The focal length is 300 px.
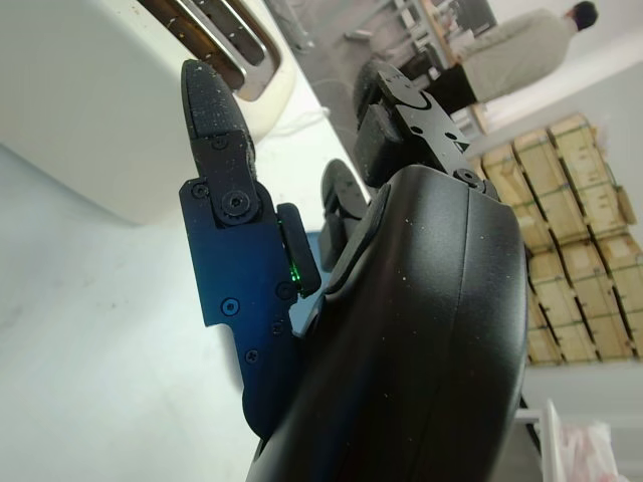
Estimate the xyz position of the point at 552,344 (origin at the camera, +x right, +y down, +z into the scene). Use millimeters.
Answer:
(2391, 1078, 2999)

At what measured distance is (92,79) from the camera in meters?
0.153

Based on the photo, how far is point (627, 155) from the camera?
245.4 cm

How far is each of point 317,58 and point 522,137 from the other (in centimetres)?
203.5

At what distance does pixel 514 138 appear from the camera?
2.872 m

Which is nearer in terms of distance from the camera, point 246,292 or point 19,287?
point 246,292

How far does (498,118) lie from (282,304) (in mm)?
3550

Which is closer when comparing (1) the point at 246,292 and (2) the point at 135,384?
(1) the point at 246,292

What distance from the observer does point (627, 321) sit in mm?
2513

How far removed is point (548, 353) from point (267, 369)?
13.147 ft

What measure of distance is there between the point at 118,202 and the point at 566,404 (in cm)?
441.1

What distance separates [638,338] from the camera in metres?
2.499

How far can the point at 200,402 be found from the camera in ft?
0.841

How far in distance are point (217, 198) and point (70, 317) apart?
8.20 inches

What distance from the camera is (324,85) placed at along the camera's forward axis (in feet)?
6.911

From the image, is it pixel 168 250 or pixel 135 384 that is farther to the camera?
pixel 168 250

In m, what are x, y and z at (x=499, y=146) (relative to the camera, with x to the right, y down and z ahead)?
(1.796, -0.878, 2.905)

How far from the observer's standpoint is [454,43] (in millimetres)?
2403

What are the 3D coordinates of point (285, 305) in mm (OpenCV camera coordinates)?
(-6, 16, 71)

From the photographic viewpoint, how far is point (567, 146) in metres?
2.630

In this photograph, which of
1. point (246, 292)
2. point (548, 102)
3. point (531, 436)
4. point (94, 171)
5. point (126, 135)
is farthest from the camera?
point (531, 436)

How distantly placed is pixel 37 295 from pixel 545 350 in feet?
13.104

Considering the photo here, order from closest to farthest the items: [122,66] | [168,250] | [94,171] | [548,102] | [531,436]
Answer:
[122,66] < [94,171] < [168,250] < [548,102] < [531,436]
